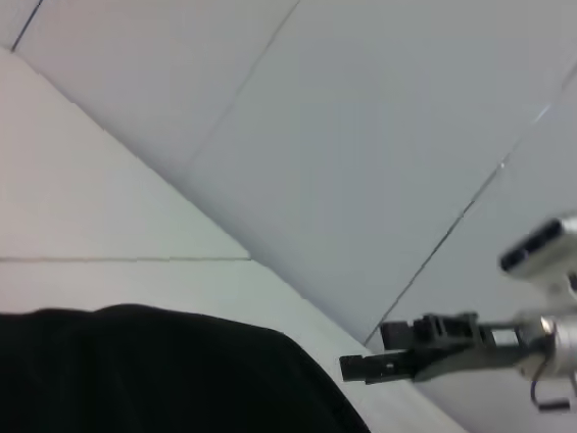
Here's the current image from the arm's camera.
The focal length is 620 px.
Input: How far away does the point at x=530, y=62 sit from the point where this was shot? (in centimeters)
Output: 80.6 cm
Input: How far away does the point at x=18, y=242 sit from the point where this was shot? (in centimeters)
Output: 50.7 cm
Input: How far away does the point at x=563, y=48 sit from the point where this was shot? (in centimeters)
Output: 79.6 cm
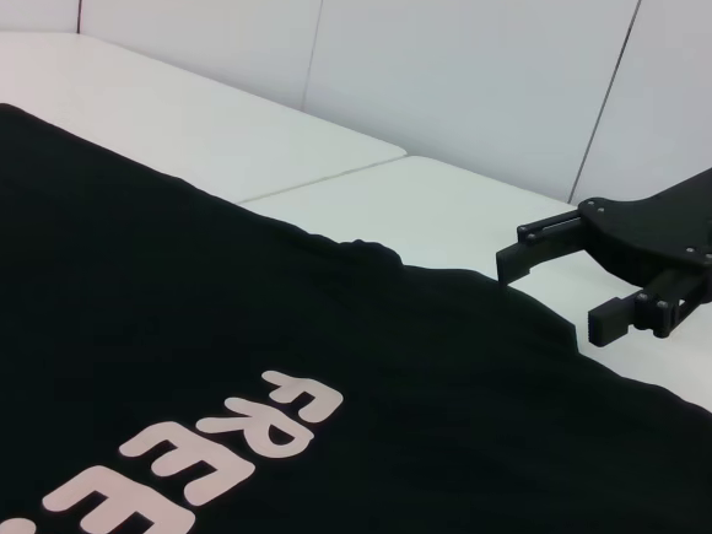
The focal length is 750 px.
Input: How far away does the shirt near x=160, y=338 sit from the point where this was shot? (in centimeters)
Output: 40.6 cm
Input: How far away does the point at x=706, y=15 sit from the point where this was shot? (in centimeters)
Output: 77.6 cm
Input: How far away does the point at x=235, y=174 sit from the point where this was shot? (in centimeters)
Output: 69.3 cm
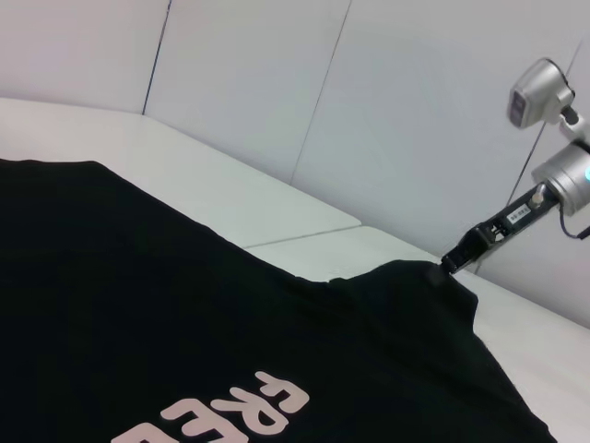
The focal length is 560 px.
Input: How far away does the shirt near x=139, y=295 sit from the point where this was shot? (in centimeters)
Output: 48.5 cm
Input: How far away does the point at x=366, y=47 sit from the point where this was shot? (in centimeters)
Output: 97.6 cm
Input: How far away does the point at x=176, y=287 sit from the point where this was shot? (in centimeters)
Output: 51.9 cm
